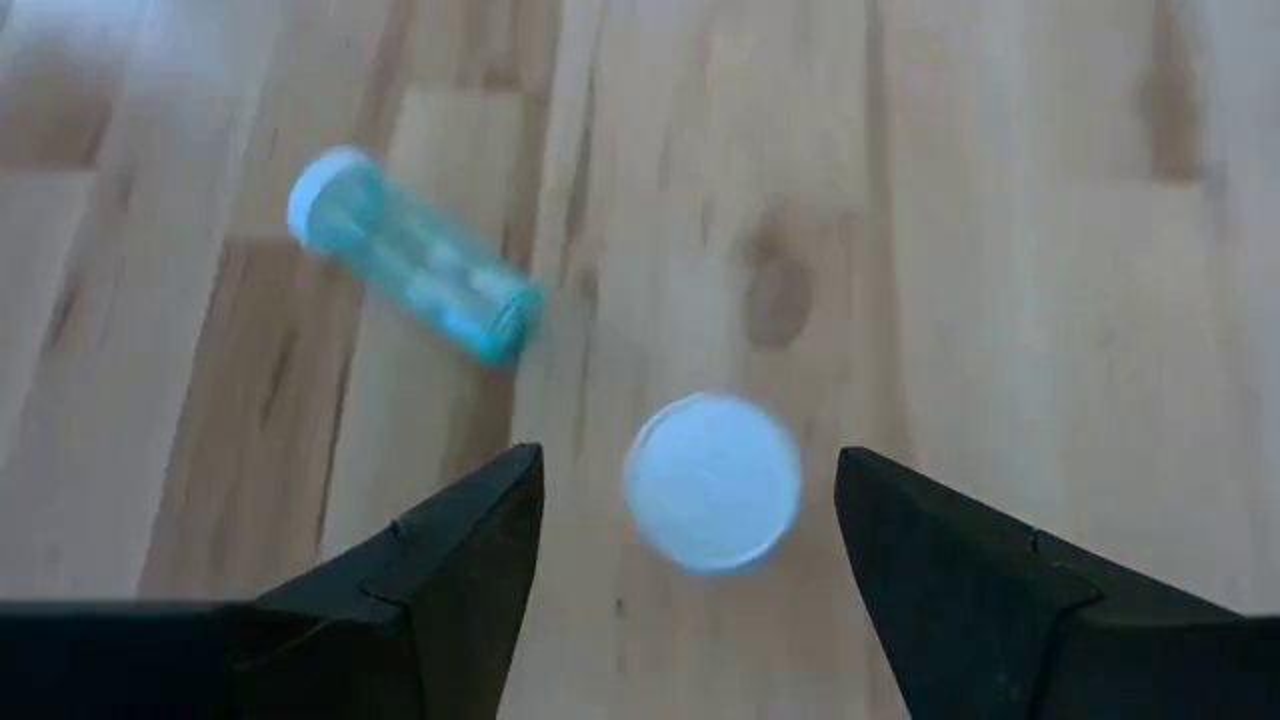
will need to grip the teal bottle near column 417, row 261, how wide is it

2.5 centimetres.

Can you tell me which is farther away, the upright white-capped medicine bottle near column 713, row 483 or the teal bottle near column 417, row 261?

The teal bottle.

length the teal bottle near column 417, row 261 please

6.7 centimetres.

